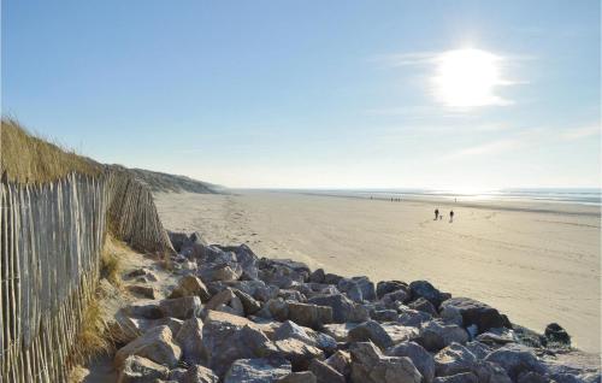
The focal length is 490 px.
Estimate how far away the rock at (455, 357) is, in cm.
450.0
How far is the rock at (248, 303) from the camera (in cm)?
553.1
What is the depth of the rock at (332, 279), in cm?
842.2
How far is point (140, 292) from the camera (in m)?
5.754
